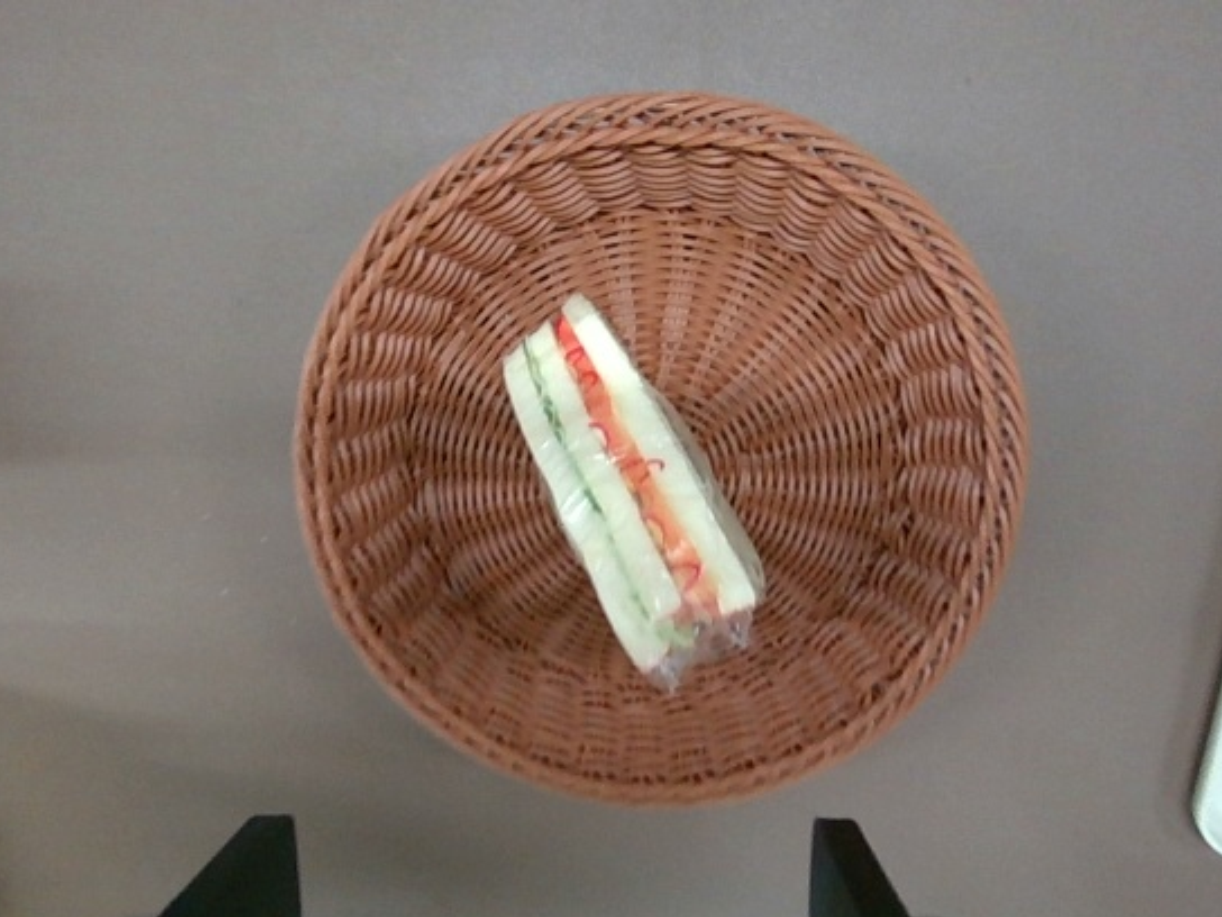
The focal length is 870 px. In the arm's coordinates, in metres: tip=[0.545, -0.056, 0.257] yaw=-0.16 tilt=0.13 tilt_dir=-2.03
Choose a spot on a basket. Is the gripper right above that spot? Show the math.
Basket: pixel (890, 405)
Spot straight below the gripper: (604, 581)
Gap right in the image ≈ 0.119 m
Gap up in the image ≈ 0.049 m
Image right, in the arm's axes = (cos(yaw), sin(yaw)) = (cos(-0.16), sin(-0.16)) = (0.987, -0.159)
Image up, in the arm's axes = (-sin(yaw), cos(yaw)) = (0.159, 0.987)
Move = gap right * image right + gap up * image up = 0.119 * (0.987, -0.159) + 0.049 * (0.159, 0.987) = (0.125, 0.029) m
Target = tip + move = (0.545, -0.056) + (0.125, 0.029) = (0.670, -0.027) m
Length of the move = sqrt(0.125^2 + 0.029^2) = 0.128 m
Lined up (within 0.02 m)? 0.128 >= 0.02, so no
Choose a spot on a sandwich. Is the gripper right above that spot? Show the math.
Sandwich: pixel (627, 491)
Spot straight below the gripper: (604, 581)
Gap right in the image ≈ 0.007 m
Gap up in the image ≈ 0.028 m
Image right, in the arm's axes = (cos(yaw), sin(yaw)) = (cos(-0.16), sin(-0.16)) = (0.987, -0.159)
Image up, in the arm's axes = (-sin(yaw), cos(yaw)) = (0.159, 0.987)
Move = gap right * image right + gap up * image up = 0.007 * (0.987, -0.159) + 0.028 * (0.159, 0.987) = (0.011, 0.027) m
Target = tip + move = (0.545, -0.056) + (0.011, 0.027) = (0.556, -0.029) m
Length of the move = sqrt(0.011^2 + 0.027^2) = 0.029 m
Lined up (within 0.02 m)? 0.029 >= 0.02, so no
